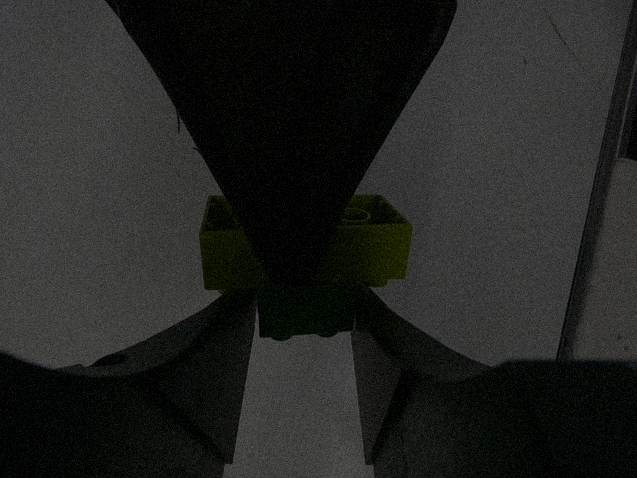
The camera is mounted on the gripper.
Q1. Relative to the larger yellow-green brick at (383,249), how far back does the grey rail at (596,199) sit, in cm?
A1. ~23.5 centimeters

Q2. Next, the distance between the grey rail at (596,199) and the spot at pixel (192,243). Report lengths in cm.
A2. ~36.9 centimeters

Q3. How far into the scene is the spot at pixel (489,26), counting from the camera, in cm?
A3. ~36.5 centimeters

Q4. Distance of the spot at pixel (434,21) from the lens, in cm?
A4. ~7.7 centimeters

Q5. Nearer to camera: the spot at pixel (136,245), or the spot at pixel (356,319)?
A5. The spot at pixel (356,319)

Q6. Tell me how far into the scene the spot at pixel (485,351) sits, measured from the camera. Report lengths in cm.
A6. ~34.1 centimeters

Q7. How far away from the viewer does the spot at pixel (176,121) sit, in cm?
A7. ~33.9 centimeters

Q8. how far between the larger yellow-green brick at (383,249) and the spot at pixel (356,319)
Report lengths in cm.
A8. ~2.6 centimeters

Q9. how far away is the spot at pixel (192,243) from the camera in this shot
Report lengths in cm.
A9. ~33.2 centimeters

